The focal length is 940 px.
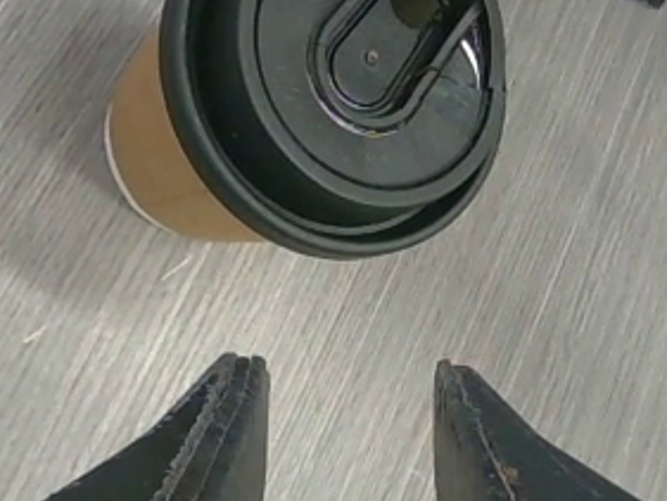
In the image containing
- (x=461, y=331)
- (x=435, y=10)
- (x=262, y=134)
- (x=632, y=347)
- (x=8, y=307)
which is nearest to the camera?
(x=262, y=134)

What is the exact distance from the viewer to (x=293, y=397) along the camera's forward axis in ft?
1.022

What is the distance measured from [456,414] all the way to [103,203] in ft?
0.634

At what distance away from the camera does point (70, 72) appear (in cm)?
28.4

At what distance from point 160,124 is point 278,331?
108 millimetres

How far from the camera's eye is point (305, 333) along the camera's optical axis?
0.317 meters

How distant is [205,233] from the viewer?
10.49 inches

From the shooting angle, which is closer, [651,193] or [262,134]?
[262,134]

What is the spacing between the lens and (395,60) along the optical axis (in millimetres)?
216

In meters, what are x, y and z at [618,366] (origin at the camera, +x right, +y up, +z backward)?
(0.121, -0.050, -0.391)

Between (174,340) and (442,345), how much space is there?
10.5 cm

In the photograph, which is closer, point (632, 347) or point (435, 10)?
point (435, 10)

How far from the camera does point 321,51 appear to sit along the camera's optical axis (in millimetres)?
203

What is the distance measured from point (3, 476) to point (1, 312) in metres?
0.046

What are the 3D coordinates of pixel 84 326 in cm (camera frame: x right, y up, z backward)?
(-7.4, -2.3, -27.9)

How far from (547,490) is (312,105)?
0.413ft

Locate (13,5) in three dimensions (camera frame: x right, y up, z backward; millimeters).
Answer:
(-94, 72, -278)

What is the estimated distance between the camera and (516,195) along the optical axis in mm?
371

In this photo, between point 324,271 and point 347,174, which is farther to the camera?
point 324,271

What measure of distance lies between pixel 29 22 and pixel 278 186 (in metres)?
0.121

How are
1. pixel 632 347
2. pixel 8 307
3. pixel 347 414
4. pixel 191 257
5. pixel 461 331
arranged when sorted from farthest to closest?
pixel 632 347 → pixel 461 331 → pixel 347 414 → pixel 191 257 → pixel 8 307

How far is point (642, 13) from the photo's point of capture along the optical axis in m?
0.422

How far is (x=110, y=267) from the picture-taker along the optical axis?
0.285 m
